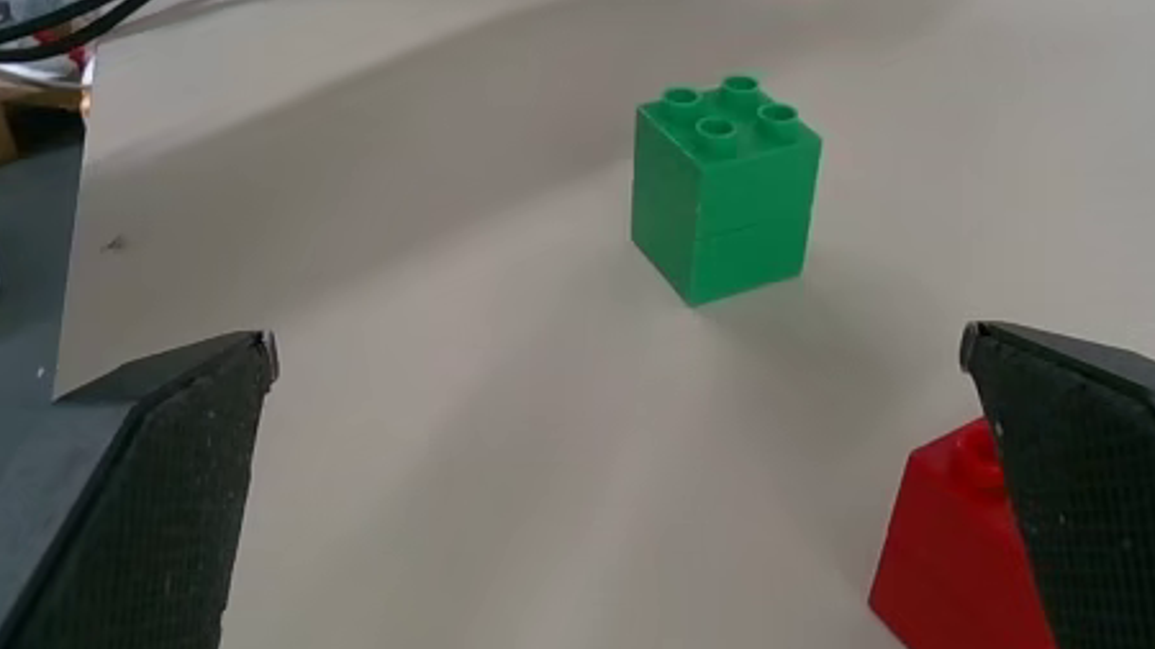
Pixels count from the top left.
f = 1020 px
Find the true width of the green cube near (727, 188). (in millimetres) The green cube near (727, 188): about 44mm.
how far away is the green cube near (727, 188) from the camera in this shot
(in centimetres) About 22.7cm from the camera.
